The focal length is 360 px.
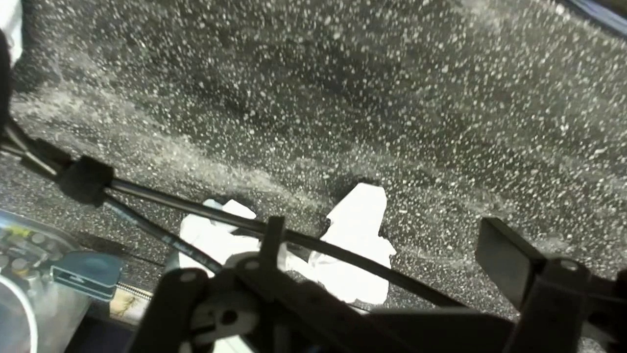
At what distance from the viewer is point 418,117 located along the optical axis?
24.2 centimetres

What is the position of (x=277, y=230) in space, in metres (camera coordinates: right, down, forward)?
(-0.014, 0.019, 0.135)

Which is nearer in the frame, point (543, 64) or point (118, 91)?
point (543, 64)

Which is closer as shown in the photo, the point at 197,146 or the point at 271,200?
the point at 197,146

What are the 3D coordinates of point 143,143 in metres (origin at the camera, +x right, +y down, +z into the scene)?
(-0.141, -0.029, 0.296)

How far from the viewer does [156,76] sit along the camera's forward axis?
0.25m

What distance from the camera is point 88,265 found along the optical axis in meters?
0.36

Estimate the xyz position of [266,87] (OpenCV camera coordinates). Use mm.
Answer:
(-33, -62, 244)

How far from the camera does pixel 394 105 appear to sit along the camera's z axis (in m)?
0.24

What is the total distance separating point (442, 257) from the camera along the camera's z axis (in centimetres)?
33.8

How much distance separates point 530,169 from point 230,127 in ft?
0.72

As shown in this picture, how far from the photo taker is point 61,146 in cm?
31.2

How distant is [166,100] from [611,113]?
29.4 centimetres

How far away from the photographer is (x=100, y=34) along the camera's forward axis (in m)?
0.24

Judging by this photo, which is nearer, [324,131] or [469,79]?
[469,79]

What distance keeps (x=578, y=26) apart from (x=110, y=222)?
1.391 feet

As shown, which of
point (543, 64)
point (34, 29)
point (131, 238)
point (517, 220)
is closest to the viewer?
point (543, 64)

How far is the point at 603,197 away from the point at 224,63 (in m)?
0.29

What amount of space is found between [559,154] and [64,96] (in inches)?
14.27

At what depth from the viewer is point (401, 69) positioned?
221 mm

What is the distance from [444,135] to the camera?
0.814 ft

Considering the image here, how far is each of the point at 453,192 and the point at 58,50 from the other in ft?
1.00

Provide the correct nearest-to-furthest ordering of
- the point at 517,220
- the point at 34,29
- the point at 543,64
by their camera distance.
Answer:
the point at 543,64 < the point at 34,29 < the point at 517,220
